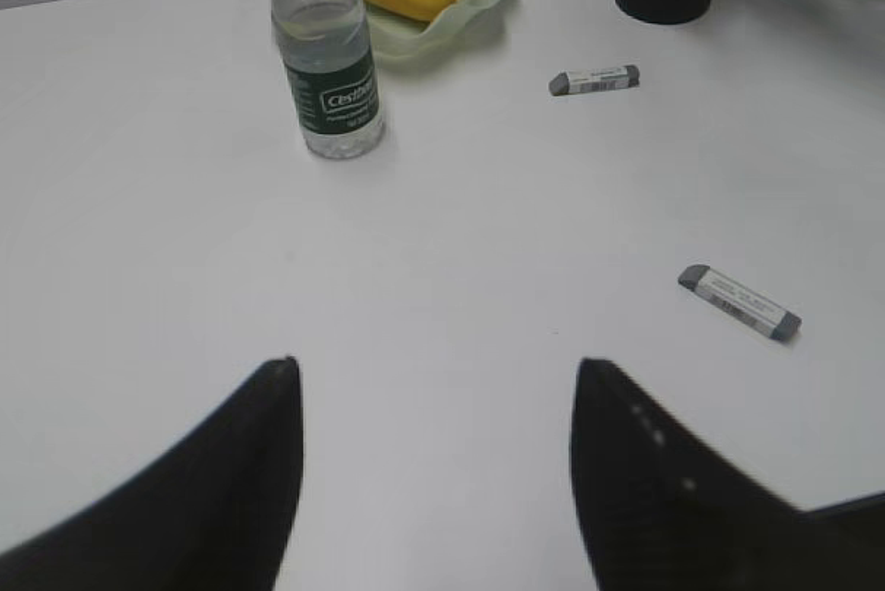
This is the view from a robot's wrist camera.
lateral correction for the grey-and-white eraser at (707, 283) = right
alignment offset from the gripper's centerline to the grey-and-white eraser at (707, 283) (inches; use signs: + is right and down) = [6.3, 4.3]
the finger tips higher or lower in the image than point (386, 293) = lower
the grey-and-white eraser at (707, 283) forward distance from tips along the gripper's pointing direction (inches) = 10.6
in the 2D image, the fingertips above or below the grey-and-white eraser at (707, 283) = below
